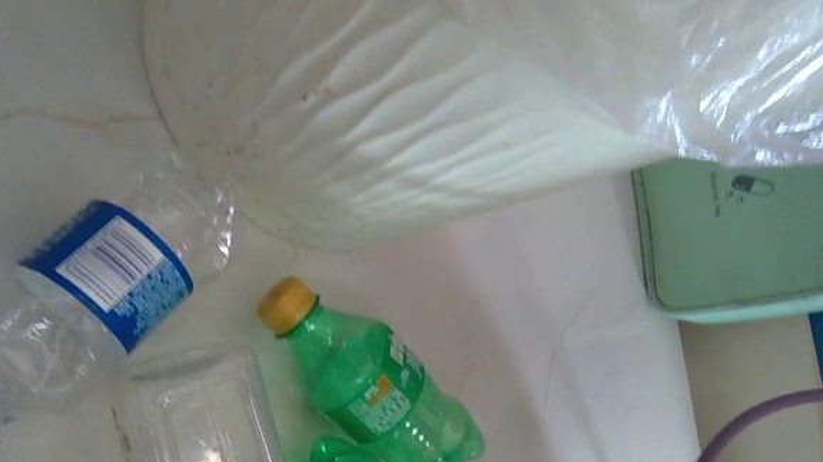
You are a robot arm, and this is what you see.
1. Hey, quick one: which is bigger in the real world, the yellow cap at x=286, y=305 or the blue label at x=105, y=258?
blue label
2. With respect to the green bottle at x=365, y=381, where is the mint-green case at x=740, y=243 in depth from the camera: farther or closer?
farther
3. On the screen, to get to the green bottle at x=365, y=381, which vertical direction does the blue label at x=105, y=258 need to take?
down
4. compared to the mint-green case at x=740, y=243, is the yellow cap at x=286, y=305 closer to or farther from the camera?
closer
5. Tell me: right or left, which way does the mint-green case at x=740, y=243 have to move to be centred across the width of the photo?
left
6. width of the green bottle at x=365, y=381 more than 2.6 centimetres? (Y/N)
Y
